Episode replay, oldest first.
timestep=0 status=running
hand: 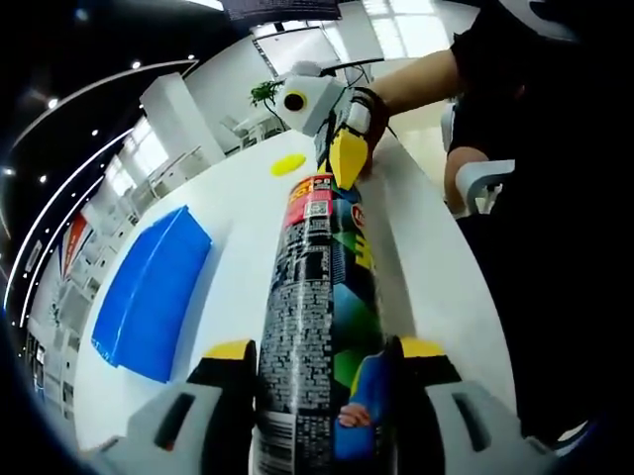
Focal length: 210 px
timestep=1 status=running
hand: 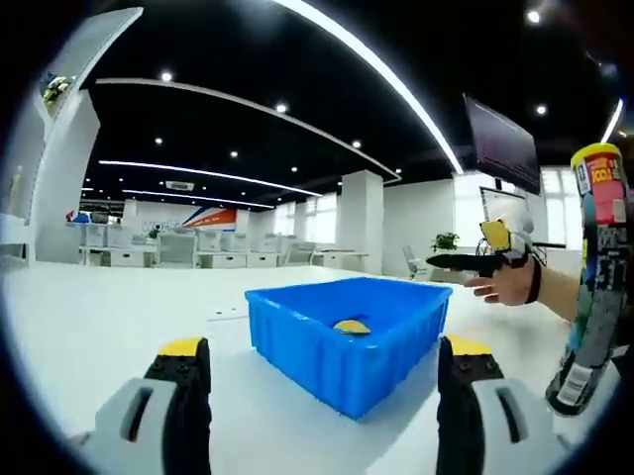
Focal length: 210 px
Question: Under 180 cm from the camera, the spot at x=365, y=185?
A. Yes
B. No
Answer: B

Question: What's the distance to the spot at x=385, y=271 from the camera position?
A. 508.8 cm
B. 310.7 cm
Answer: A

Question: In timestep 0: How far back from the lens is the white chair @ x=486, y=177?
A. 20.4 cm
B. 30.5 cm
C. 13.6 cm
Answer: B

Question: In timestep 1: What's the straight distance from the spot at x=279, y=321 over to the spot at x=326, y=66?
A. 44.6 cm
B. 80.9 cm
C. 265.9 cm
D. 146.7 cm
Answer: C

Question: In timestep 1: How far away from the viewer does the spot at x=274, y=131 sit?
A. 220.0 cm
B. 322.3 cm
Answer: B

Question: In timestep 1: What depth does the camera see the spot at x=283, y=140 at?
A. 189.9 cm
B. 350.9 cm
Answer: B

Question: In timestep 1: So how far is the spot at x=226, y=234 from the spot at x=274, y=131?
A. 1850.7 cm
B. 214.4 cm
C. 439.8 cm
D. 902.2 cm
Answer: B

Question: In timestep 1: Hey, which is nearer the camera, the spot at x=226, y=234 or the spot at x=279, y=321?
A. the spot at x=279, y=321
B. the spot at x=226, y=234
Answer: A

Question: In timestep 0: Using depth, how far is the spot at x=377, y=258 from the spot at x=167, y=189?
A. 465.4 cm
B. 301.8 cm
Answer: B

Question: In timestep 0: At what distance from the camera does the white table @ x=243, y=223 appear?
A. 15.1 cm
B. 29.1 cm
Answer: B

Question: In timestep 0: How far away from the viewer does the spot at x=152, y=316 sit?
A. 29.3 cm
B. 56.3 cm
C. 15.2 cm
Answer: C

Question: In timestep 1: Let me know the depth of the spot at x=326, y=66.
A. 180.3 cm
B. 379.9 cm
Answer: A

